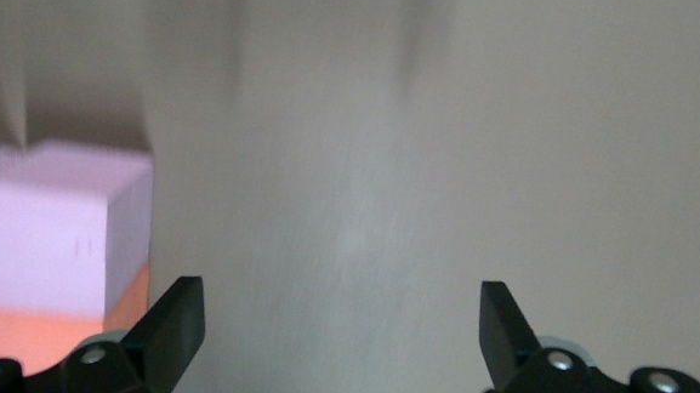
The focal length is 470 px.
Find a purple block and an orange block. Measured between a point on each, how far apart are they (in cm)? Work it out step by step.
Purple block: pixel (66, 206), depth ≈ 21.4 cm
Orange block: pixel (35, 340), depth ≈ 22.9 cm
Gap in the image plane ≈ 7.2 cm
Depth gap = 22.9 - 21.4 = 1.5 cm
Distance = √(gap in the image plane² + depth gap²) = √(7.2² + 1.5²) = 7.4 cm
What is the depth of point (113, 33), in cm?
25.1
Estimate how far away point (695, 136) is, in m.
0.29
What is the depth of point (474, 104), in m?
0.27
